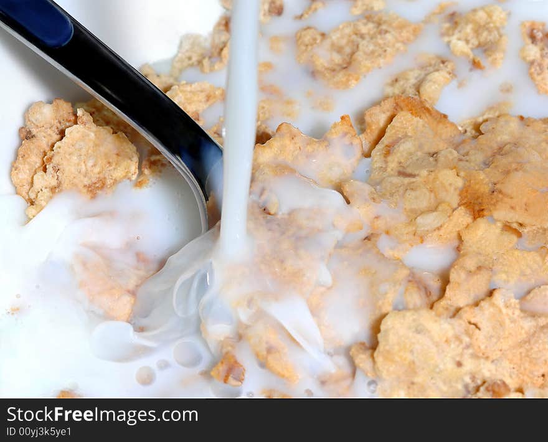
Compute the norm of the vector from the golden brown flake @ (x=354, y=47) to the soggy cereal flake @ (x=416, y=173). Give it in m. 0.035
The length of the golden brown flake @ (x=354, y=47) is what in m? 0.025
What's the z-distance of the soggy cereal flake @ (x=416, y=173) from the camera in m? 0.196
